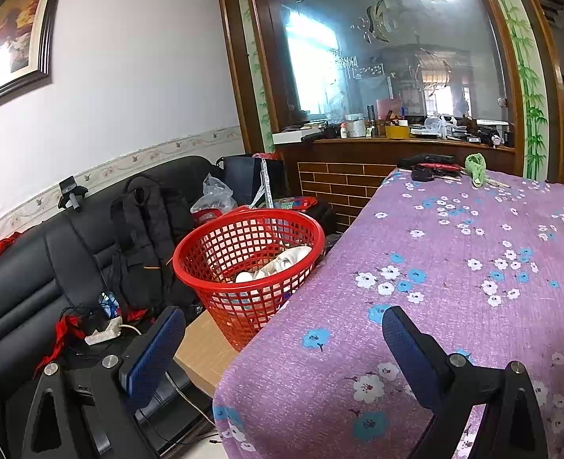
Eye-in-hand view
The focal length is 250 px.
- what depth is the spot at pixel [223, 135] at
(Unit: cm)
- 160.4 cm
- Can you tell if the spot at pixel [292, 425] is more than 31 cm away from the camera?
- nope
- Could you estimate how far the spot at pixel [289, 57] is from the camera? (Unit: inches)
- 48.9 in
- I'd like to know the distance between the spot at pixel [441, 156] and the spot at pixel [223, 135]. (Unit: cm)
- 141.5 cm
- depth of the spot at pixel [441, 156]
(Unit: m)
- 0.597 m
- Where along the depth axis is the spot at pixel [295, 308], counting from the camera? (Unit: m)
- 0.240 m
